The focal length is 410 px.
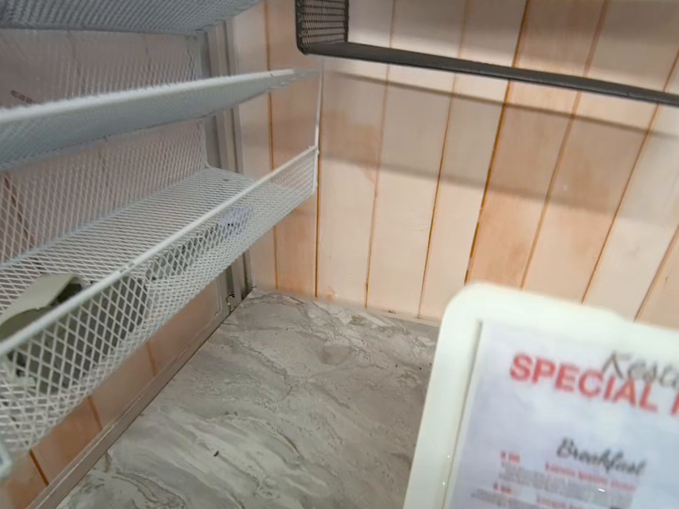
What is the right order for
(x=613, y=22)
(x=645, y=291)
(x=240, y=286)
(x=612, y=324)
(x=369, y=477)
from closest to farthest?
(x=612, y=324), (x=369, y=477), (x=613, y=22), (x=645, y=291), (x=240, y=286)

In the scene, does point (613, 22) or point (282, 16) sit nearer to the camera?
point (613, 22)

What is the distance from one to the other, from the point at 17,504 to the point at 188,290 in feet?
0.595

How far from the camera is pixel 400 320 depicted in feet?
1.513

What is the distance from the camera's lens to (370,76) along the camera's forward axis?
40.2 cm

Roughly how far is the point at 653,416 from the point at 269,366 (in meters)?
0.330

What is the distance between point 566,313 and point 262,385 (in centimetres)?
30.4

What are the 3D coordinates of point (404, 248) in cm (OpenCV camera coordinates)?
(7.4, -0.5, 44.9)

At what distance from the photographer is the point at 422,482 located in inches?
5.37

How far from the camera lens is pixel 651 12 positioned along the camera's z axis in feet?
1.031

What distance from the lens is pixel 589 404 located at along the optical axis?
0.118 metres

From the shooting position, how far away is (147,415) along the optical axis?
34.2 centimetres

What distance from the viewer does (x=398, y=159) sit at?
16.53 inches

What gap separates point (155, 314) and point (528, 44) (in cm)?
34.5

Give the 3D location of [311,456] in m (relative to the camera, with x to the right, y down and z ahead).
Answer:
(-0.021, 0.147, 0.308)

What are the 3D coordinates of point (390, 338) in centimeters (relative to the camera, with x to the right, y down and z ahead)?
(5.6, 8.7, 43.2)

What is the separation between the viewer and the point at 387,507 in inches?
10.70

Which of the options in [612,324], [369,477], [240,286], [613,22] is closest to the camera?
[612,324]

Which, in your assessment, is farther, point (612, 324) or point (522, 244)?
point (522, 244)

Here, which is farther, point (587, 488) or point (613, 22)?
point (613, 22)

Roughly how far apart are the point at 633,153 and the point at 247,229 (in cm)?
35.0

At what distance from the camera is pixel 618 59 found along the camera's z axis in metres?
0.329

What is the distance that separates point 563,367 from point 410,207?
0.323 metres
